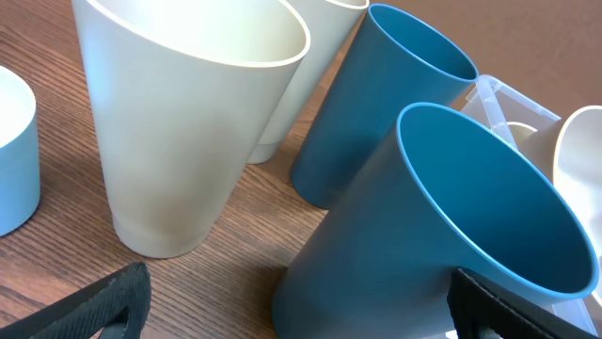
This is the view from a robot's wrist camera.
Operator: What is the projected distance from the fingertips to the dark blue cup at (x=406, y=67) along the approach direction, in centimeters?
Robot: Estimated 12.8 centimeters.
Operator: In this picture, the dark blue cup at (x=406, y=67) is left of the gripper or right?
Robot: Pretty sure it's right.
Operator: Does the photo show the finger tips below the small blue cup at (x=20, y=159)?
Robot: Yes.
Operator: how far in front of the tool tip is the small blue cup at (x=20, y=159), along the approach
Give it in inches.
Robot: The small blue cup at (x=20, y=159) is 2.7 inches ahead.
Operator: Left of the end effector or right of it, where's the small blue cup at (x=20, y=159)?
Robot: The small blue cup at (x=20, y=159)? left.
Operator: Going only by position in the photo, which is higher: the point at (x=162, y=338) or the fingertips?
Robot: The fingertips are higher in the photo.
